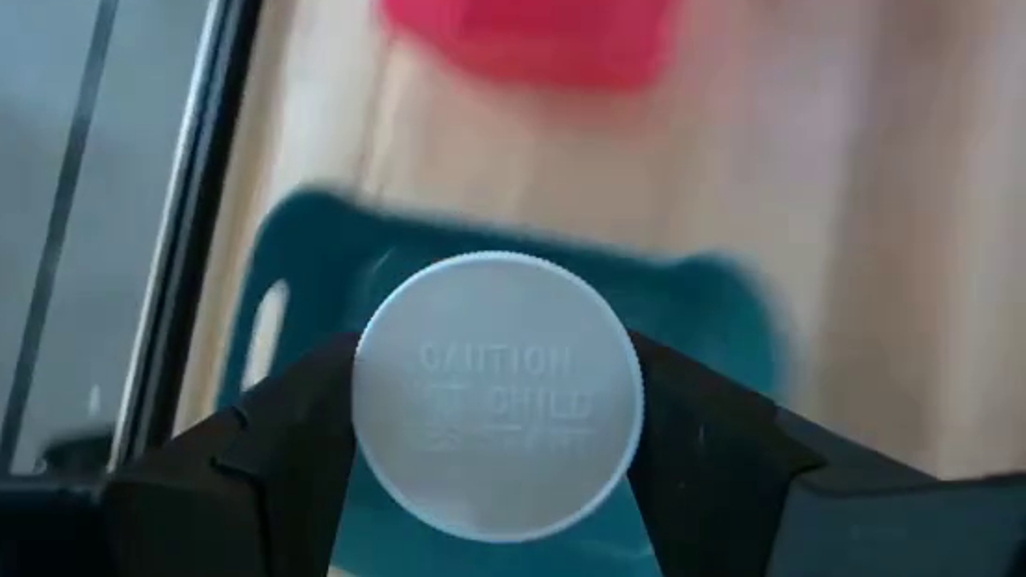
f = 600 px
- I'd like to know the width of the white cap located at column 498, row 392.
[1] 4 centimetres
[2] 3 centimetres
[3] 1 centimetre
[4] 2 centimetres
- [1]
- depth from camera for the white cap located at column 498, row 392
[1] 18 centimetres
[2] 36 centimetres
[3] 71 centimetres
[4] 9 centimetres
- [4]
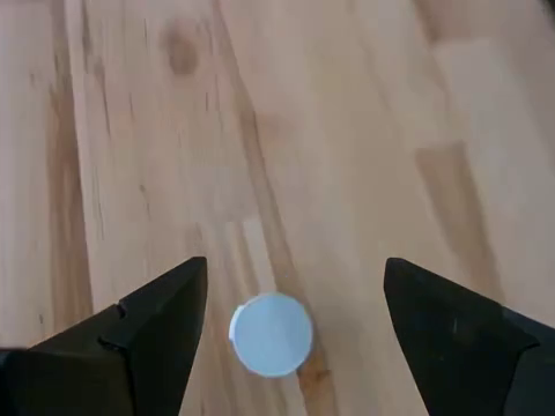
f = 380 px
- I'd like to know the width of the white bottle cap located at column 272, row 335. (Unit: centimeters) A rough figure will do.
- 3 centimetres
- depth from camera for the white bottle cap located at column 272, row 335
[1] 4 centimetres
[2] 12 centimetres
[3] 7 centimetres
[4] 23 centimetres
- [2]
